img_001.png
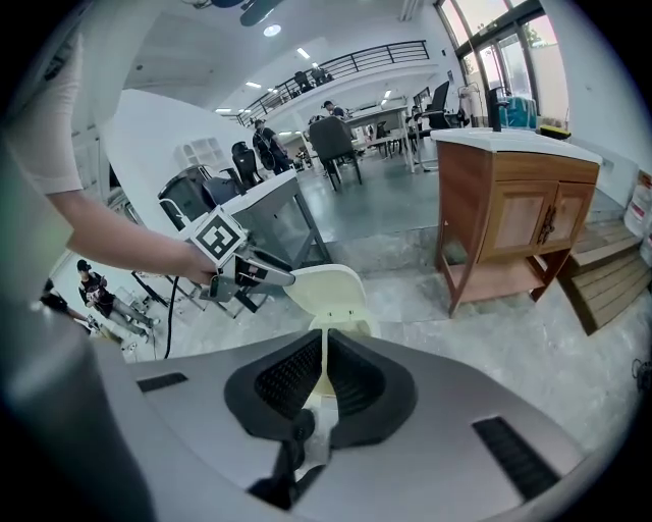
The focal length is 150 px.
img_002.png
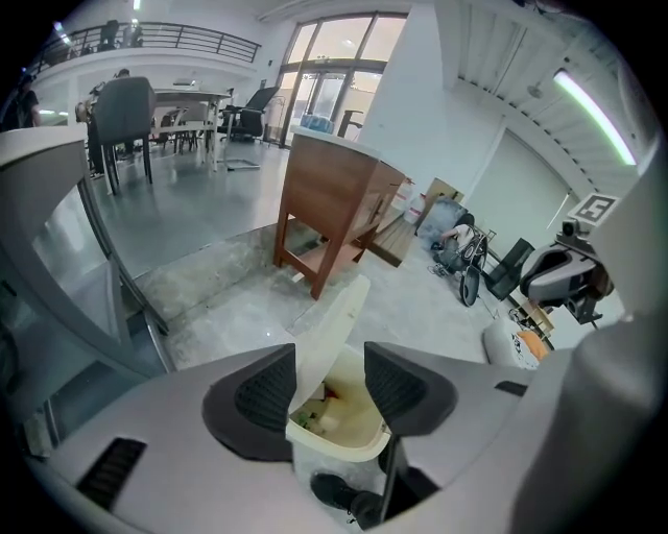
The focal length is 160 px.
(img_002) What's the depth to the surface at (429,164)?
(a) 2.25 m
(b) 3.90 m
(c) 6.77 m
a

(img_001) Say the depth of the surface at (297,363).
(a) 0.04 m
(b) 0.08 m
b

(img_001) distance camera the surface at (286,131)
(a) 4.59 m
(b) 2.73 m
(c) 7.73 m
a

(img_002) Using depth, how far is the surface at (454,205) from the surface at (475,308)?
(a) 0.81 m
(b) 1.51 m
b

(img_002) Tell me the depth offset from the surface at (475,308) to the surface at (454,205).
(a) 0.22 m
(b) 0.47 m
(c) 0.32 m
b

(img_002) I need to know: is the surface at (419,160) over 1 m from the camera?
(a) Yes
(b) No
a

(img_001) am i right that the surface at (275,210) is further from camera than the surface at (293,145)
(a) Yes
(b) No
b

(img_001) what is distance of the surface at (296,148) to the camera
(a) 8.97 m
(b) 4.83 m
b

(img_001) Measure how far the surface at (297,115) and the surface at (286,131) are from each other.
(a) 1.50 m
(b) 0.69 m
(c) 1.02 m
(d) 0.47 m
b

